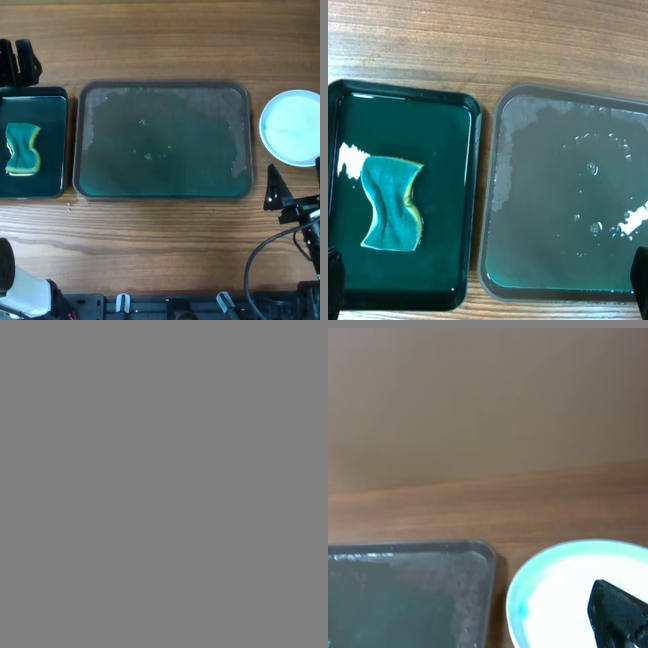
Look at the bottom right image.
How far left or right should I steer the arm to line up with the plate at (596, 595) (cm)? Just the number. Use signs: + is left.
-4.6
In this picture, how far from the camera is the plate at (596, 595) (cm)? Just the number.
9.1
